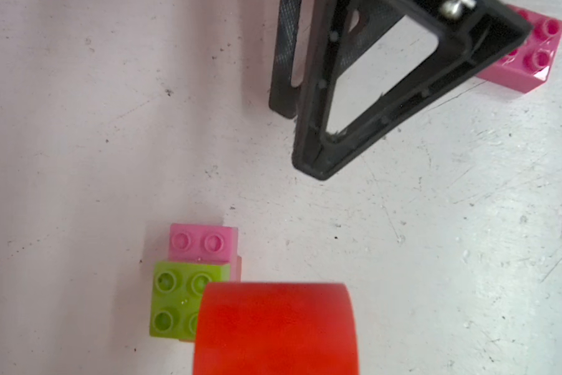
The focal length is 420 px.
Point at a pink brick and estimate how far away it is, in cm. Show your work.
Position in the image: (206, 244)
Endpoints: (168, 242), (236, 246)
Size in the image = √((236 - 168)² + (246 - 242)²) = 68 px
Real size ≈ 3.3 cm
Distance = focal length · real size / size in the image = 420 · 3.3 / 68 = 20.4 cm
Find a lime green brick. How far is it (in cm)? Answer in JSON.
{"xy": [177, 286], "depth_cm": 18.3}
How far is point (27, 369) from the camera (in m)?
0.25
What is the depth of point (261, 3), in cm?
24.6
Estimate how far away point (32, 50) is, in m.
0.26
